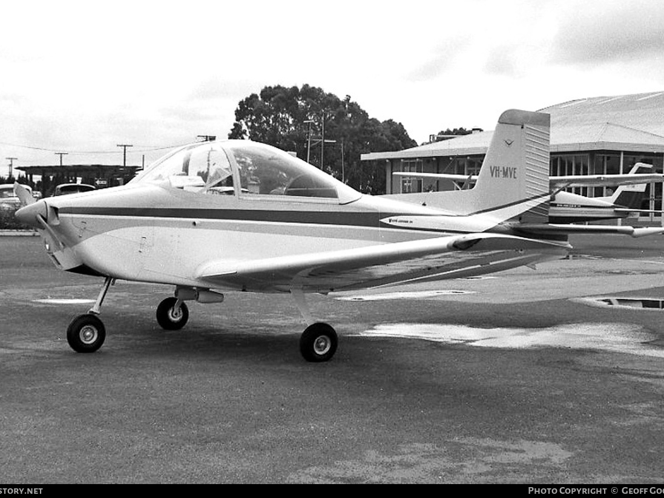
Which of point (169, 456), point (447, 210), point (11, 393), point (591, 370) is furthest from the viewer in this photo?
point (447, 210)

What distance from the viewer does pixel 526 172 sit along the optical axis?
10276 mm

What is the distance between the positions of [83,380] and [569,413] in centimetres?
396

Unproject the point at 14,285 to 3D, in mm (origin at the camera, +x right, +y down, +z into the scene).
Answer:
(-5500, 628, 14979)

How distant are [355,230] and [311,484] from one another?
4.91 m

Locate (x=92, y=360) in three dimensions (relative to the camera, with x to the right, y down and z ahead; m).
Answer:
(-2.27, 1.06, 8.21)

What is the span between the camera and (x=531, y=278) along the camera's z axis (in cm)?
1750

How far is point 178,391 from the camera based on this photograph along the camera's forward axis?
693 centimetres

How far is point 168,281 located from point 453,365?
2955mm

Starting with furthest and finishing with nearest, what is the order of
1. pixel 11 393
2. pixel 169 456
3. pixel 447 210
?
pixel 447 210, pixel 11 393, pixel 169 456

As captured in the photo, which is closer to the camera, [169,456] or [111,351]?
[169,456]

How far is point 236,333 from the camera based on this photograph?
33.4ft

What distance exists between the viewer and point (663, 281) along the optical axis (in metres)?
17.1

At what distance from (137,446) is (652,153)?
50.7 metres

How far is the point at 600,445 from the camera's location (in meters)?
5.53

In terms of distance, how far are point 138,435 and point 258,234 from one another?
3.62m

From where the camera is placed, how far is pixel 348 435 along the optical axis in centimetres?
567

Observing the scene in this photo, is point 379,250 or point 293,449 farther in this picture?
point 379,250

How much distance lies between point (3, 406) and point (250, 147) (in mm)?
3881

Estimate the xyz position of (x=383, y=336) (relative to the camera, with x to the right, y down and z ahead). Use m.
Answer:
(0.60, 1.02, 10.06)

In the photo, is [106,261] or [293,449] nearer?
[293,449]

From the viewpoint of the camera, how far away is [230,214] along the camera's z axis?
8.81 metres

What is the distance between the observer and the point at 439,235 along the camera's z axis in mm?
9697
